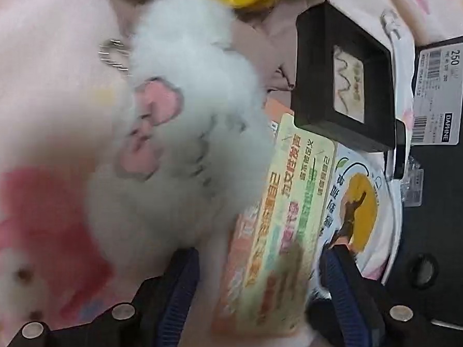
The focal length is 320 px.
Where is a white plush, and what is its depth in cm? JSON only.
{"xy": [184, 163], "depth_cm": 10.9}
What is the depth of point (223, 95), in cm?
11.0
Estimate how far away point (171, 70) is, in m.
0.101
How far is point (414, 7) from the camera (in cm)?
22.0
